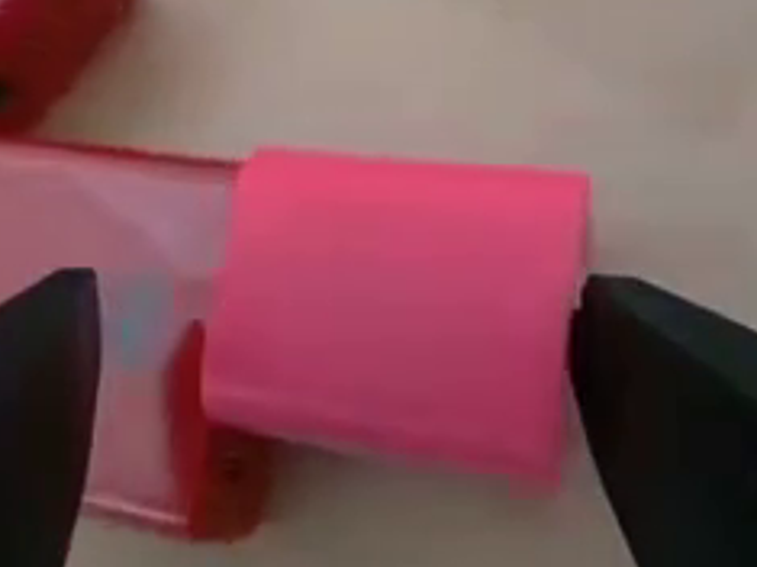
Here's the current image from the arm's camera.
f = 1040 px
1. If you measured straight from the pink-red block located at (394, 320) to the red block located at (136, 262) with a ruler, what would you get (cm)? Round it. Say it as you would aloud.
Three centimetres.
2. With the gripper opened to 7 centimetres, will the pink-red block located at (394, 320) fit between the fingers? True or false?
True.
